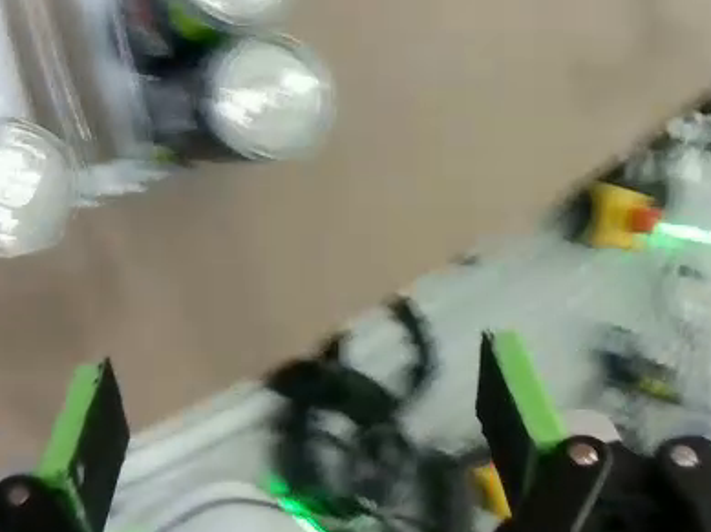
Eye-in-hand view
Prompt: What would you say the width of the can at pixel (x=256, y=101) is in centimeters? Round it. Don't use digits.
Response: five centimetres

Prompt: How far away does the can at pixel (x=256, y=101) sit from the point where this was shot in centimeters? Round it. Don't use digits.
Response: twenty-eight centimetres

